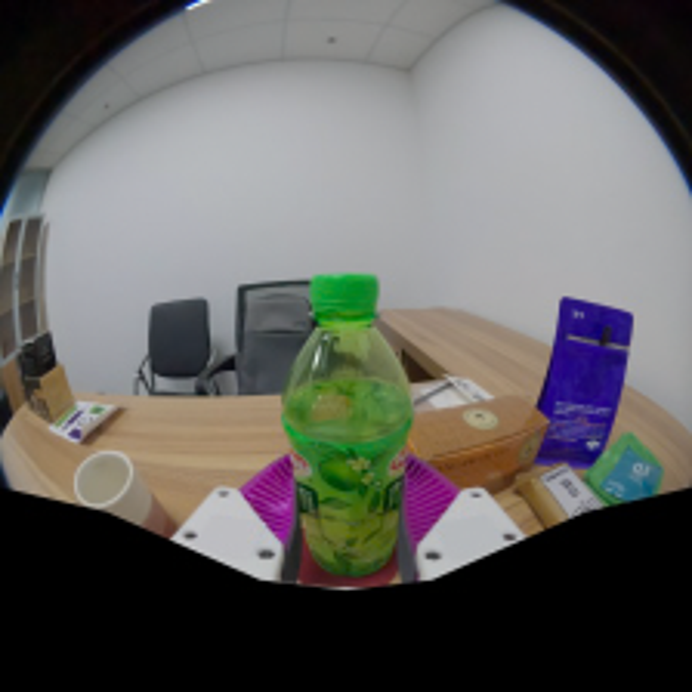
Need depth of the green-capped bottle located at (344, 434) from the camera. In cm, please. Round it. 8 centimeters.
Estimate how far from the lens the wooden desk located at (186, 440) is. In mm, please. 297 millimeters.
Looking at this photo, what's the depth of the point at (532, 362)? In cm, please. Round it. 54 centimeters.
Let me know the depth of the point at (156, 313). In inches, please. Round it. 45 inches.
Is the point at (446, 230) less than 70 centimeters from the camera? No.
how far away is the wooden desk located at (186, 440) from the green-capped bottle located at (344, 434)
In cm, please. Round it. 32 centimeters.
